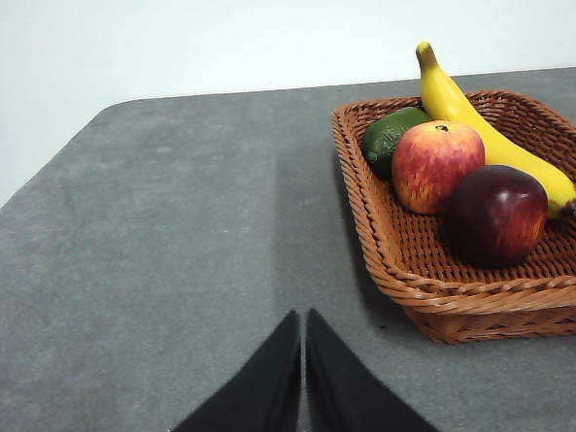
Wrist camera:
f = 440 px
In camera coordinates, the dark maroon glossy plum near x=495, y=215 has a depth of 0.26 meters.
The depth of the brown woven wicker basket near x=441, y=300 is 0.21 meters.
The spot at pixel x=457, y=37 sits 0.68 meters from the camera.
